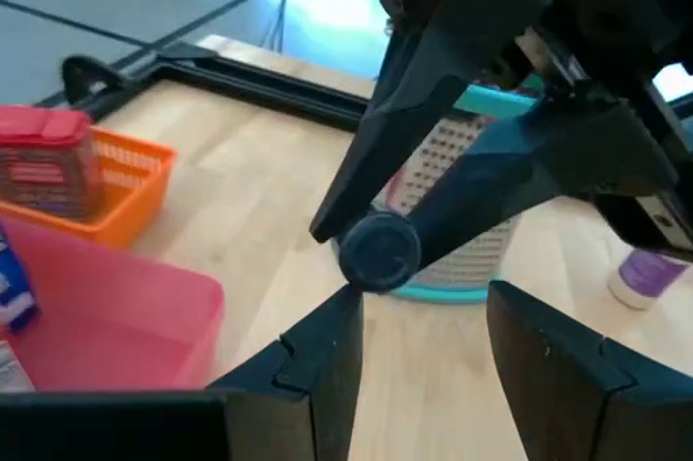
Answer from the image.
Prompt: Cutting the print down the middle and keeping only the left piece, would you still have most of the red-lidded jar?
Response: Yes.

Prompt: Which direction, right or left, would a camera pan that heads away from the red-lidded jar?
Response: Right.

